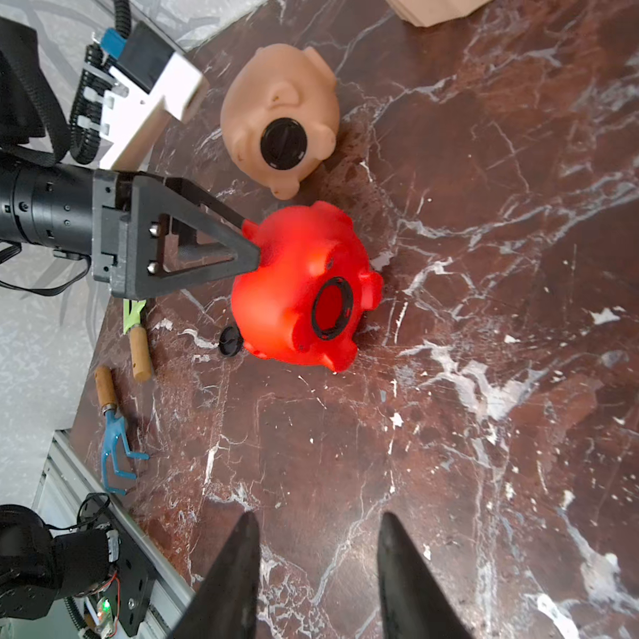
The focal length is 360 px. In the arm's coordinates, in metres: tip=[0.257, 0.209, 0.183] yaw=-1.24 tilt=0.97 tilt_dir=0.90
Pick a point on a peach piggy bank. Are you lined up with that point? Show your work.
Peach piggy bank: pixel (283, 119)
Spot straight below the gripper: (490, 480)
Gap right in the picture: about -0.114 m
Gap up in the picture: about 0.275 m
Picture right, in the arm's axes = (cos(yaw), sin(yaw)) = (cos(-1.24), sin(-1.24)) = (0.325, -0.946)
Picture up, in the arm's axes = (-sin(yaw), cos(yaw)) = (0.946, 0.325)
Move = gap right * picture right + gap up * picture up = -0.114 * (0.325, -0.946) + 0.275 * (0.946, 0.325) = (0.223, 0.197) m
Goal = tip + move = (0.257, 0.209) + (0.223, 0.197) = (0.480, 0.406) m
Distance to move = sqrt(0.223^2 + 0.197^2) = 0.298 m
Lined up (within 0.02 m)? 0.298 >= 0.02, so no
